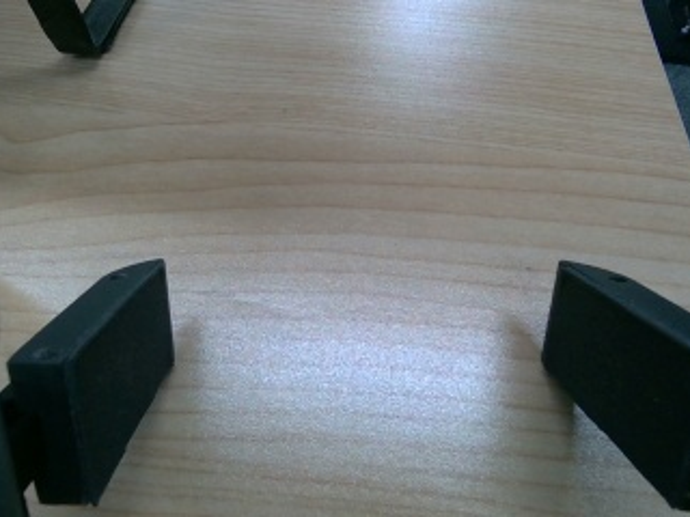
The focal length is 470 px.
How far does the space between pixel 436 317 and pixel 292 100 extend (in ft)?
0.251

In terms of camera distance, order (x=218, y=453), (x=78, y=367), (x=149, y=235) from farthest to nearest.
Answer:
(x=149, y=235) > (x=218, y=453) > (x=78, y=367)

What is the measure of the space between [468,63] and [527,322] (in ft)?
0.281

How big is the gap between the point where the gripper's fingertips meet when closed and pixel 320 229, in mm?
18

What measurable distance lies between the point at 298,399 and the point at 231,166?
0.212ft

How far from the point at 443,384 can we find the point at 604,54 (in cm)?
12.3

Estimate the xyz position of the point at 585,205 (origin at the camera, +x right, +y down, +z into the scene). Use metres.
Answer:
(0.062, -0.014, 0.125)

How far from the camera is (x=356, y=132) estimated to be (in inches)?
5.24

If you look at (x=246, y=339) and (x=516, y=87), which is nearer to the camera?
(x=246, y=339)

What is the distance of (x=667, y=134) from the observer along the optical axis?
138 mm

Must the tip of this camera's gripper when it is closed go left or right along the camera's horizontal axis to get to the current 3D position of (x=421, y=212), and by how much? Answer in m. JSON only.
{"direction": "right", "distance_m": 0.018}

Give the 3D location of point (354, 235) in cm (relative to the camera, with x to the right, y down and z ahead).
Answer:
(0.2, -0.6, 11.7)

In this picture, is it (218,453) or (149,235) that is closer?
(218,453)

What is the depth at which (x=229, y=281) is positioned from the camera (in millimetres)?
109

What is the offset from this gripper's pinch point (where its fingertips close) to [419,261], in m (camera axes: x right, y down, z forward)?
(0.016, -0.008, 0.002)

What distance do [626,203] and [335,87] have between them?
86 millimetres

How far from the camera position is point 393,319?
4.20 inches

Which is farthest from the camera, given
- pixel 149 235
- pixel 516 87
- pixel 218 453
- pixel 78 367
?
pixel 516 87

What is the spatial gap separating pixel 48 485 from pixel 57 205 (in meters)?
0.079

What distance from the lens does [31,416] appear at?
58 mm

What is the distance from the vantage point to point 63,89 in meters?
0.136

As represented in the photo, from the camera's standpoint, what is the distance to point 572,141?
135 mm

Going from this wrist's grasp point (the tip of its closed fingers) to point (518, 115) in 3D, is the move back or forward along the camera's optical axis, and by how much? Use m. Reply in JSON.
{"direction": "forward", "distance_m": 0.027}

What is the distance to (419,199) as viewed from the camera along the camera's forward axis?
0.123 meters

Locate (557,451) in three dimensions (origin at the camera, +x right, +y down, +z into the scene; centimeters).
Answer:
(4.2, 3.8, 9.5)

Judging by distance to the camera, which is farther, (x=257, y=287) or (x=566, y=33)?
(x=566, y=33)

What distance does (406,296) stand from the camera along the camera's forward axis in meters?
0.110
